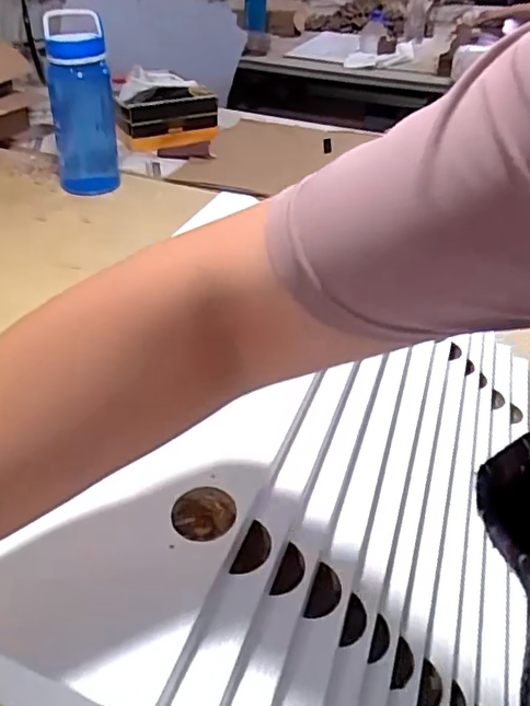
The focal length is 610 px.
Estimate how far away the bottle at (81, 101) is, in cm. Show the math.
Edges: (69, 8), (93, 195)
Physical size ≈ 33.8 cm
Size in the image = sqrt((93 - 69)^2 + (195 - 8)^2) = 189 px
Depth = focal length * physical size / size in the image = 610 * 33.8 / 189 = 109.1 cm
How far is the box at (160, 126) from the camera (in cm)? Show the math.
Edges: (117, 128), (218, 118)
Physical size ≈ 22.8 cm
Size in the image = sqrt((218 - 117)^2 + (128 - 118)^2) = 101 px
Depth = focal length * physical size / size in the image = 610 * 22.8 / 101 = 137.7 cm
